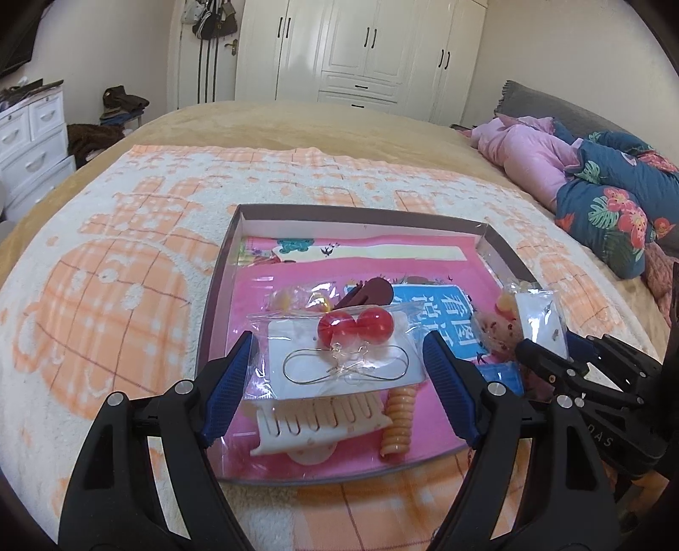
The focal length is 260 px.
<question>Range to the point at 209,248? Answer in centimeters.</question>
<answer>23.3 cm</answer>
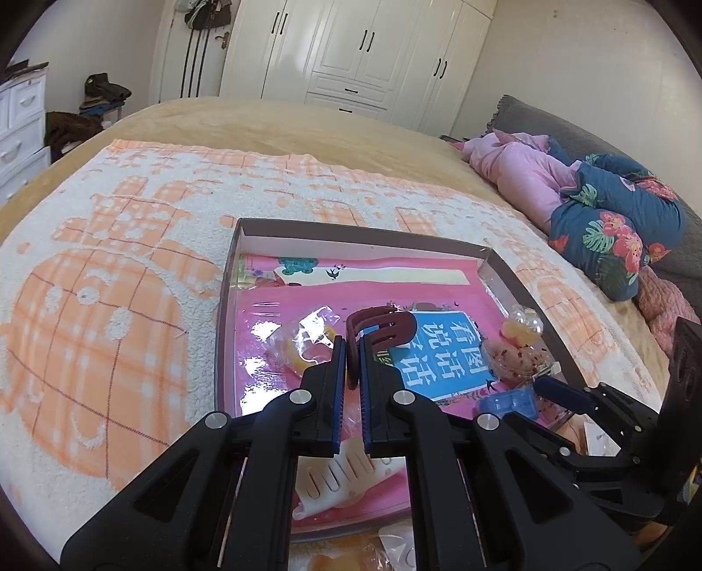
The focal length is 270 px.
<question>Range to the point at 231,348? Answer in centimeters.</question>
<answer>15.4 cm</answer>
